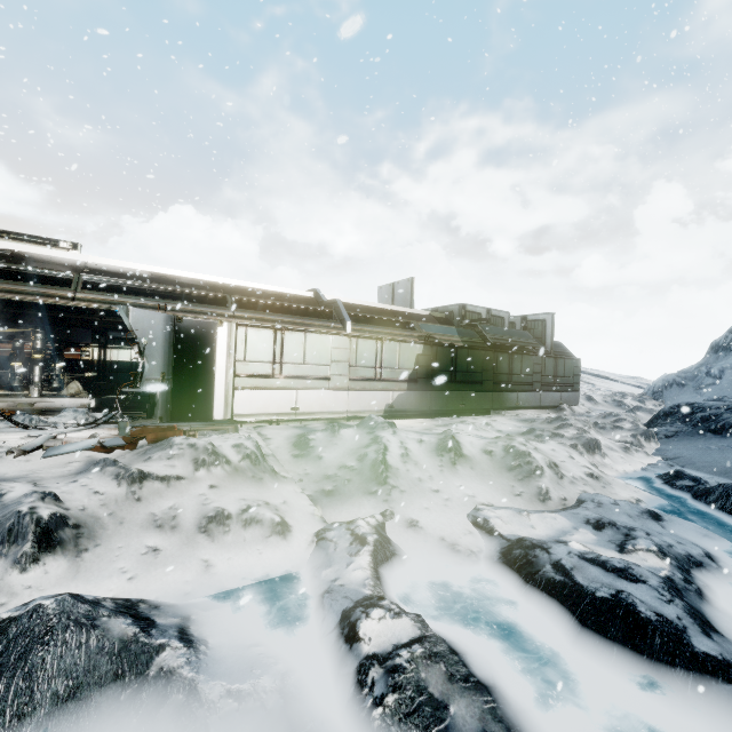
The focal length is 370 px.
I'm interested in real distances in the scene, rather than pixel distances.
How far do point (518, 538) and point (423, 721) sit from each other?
11.9 ft

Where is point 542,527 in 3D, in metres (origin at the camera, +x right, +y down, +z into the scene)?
(3.12, 2.86, 6.47)

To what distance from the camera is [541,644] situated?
4102 mm

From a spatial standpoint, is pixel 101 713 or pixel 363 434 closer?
pixel 101 713

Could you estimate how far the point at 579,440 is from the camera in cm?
1144

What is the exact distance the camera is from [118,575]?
14.3ft

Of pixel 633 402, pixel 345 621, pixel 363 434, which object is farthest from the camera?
pixel 633 402

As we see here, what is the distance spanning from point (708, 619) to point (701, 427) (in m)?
14.4

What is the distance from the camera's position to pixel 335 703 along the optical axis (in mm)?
3201

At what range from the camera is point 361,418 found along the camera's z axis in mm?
12328

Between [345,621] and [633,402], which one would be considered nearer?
[345,621]

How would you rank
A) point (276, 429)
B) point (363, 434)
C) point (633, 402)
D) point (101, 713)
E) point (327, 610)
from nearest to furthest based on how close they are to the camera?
point (101, 713) < point (327, 610) < point (363, 434) < point (276, 429) < point (633, 402)

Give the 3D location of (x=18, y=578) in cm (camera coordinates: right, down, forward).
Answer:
(-382, 233, 402)

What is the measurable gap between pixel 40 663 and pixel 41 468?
461 centimetres

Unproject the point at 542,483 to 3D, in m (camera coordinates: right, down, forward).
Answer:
(3.95, 2.62, 8.19)

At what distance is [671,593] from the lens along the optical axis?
4.24 meters

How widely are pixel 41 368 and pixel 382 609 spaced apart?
15.3m

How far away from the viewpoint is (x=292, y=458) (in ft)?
28.0

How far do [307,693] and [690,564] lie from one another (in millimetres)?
5791

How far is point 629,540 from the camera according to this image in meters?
5.75

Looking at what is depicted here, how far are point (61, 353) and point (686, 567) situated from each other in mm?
18122

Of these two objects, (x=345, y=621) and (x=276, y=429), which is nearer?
(x=345, y=621)

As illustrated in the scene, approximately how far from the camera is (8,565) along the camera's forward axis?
4.04 meters
